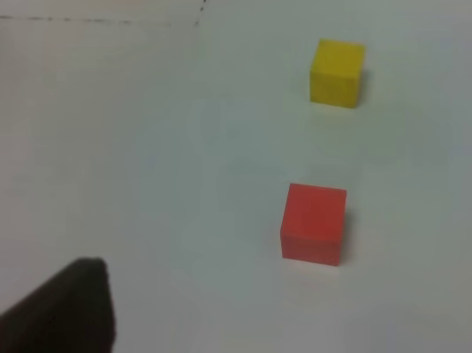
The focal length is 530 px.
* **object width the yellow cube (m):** 0.041
